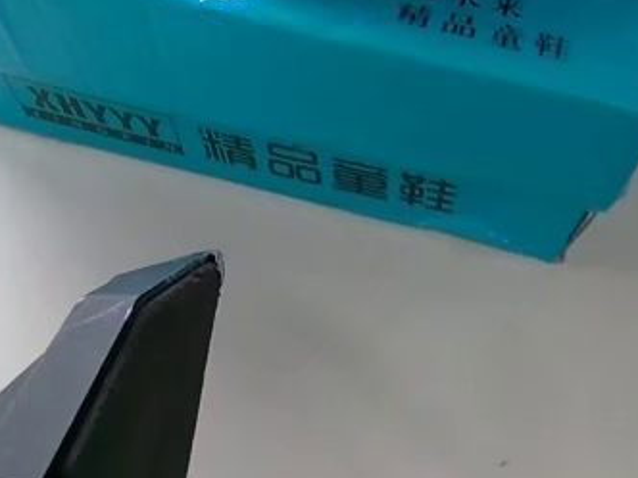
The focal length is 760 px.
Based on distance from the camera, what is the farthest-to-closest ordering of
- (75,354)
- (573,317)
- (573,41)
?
(573,317) → (573,41) → (75,354)

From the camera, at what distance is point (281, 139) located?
21.3 cm

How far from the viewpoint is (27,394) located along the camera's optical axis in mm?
70

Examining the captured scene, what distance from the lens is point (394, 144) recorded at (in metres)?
0.197

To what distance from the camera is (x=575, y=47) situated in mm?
164

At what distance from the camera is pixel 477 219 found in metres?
0.222

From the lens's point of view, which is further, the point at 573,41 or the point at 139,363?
the point at 573,41

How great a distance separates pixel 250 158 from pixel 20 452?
0.565ft

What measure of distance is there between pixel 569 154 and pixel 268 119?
0.261ft

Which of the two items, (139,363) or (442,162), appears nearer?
(139,363)

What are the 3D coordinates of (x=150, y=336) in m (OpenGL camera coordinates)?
(-0.017, -0.010, -0.080)

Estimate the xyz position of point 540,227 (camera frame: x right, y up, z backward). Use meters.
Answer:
(0.064, 0.003, -0.214)

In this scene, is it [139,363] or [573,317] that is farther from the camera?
[573,317]

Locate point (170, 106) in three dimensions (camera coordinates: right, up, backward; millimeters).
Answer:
(-40, 36, -215)

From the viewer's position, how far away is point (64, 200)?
256mm

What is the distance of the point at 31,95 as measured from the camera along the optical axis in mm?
240

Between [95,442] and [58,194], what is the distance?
0.203 m

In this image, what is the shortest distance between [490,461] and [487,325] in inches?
1.61

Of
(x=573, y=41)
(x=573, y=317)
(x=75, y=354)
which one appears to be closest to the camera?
(x=75, y=354)

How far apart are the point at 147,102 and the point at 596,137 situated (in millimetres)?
121

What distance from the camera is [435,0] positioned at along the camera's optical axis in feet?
0.560

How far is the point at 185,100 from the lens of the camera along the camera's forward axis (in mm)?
210

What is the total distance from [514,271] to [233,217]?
0.297ft
